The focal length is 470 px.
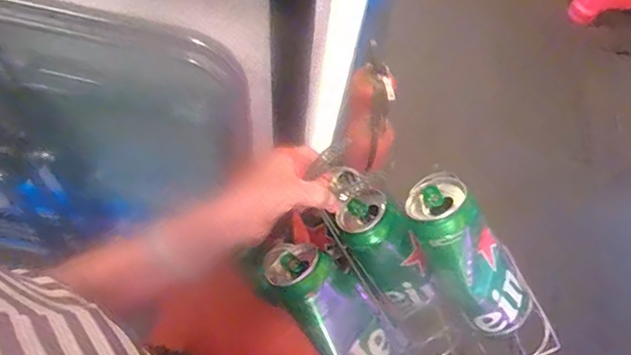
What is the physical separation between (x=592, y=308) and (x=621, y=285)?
0.551 ft

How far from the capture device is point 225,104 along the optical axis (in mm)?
967

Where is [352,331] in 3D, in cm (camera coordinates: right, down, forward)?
(3.8, 15.7, 47.6)

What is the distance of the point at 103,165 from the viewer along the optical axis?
104.7cm

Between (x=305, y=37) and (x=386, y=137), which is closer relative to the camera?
(x=305, y=37)

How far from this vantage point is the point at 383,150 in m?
1.47

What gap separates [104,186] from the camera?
105.8 cm

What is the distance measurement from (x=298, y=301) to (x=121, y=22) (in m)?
0.58

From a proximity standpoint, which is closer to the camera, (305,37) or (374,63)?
(305,37)

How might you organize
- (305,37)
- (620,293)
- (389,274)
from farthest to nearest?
(620,293) > (305,37) > (389,274)

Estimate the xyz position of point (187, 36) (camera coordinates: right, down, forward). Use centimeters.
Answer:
(-21.9, -24.0, 79.8)

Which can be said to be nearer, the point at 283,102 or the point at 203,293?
the point at 203,293

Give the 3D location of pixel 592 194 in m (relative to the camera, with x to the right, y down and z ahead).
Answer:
(1.374, 0.082, 2.314)

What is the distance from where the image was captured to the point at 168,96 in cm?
92.6

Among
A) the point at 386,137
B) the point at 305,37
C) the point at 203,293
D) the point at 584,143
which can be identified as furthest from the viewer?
the point at 584,143

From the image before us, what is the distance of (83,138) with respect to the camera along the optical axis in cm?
99.1

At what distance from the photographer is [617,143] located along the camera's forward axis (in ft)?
7.66

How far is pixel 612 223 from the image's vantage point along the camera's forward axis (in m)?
2.15

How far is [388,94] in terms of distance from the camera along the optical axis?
1.51 metres

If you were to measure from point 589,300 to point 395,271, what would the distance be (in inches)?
76.57

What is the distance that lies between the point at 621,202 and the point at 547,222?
1.154 feet

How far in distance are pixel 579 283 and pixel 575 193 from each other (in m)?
0.50

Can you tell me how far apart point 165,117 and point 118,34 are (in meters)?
0.21
